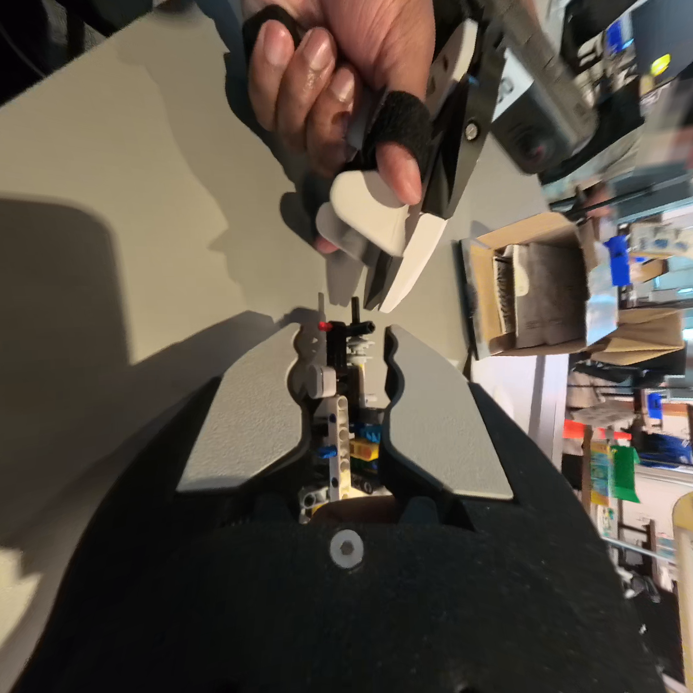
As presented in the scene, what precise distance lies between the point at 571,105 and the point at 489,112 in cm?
8.1

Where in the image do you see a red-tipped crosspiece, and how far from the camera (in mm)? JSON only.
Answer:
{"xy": [324, 326], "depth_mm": 150}

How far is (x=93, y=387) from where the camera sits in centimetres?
11.7

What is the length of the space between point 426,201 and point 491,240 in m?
0.27

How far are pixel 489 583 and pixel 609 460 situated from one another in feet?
5.81

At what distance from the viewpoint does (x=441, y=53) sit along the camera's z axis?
155 millimetres

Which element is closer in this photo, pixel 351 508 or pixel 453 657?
pixel 453 657

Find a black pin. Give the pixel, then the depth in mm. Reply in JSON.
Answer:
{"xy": [354, 309], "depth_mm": 166}

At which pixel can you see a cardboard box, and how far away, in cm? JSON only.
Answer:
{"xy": [544, 292], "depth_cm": 39.8}

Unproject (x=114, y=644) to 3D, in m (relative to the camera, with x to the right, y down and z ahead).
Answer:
(-0.031, 0.040, 0.040)

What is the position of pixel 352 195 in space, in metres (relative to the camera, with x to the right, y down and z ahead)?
(0.003, -0.074, 0.142)

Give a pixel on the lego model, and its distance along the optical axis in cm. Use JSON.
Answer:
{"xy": [339, 423], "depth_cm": 14.7}

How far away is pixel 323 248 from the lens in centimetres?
19.6

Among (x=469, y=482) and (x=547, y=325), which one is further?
(x=547, y=325)

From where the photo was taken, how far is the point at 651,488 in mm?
4803

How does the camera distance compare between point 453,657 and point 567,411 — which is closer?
point 453,657

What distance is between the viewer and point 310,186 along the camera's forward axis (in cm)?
19.9

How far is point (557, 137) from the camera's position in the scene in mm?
175

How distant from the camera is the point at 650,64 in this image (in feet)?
12.91

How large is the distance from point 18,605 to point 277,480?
117 mm

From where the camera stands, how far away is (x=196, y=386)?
14.2 cm
